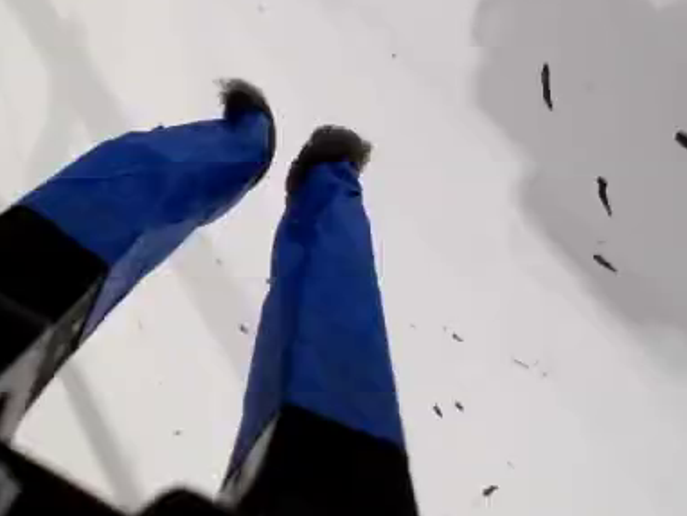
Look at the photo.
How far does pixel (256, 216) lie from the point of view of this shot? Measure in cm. 31 centimetres
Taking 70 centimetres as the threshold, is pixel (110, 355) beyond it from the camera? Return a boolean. false
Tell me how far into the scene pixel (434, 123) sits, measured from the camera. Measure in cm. 23 centimetres
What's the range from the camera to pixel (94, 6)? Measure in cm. 35 centimetres
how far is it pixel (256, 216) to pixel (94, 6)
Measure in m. 0.12 metres
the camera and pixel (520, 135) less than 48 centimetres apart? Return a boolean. true
